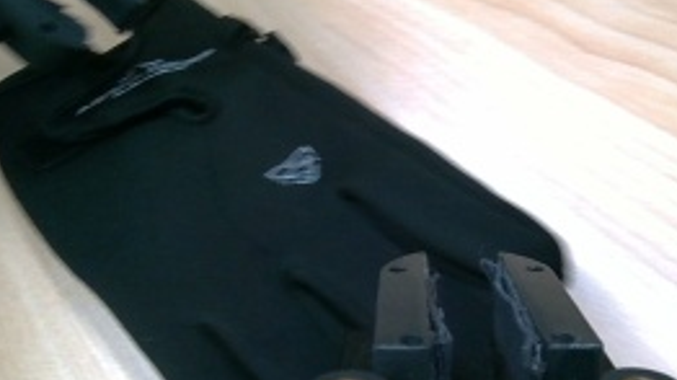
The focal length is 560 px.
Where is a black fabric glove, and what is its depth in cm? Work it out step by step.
Location: (226, 195)
Edge pixels: (145, 351), (416, 143)
Apparent size = √((416 − 145)² + (351 − 143)²) = 342 px
Actual size ≈ 10.5 cm
Depth = focal length × actual size / apparent size = 560 × 10.5 / 342 = 17.2 cm
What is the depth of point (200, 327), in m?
0.160
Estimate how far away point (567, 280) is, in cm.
16.2
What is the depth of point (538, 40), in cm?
20.7
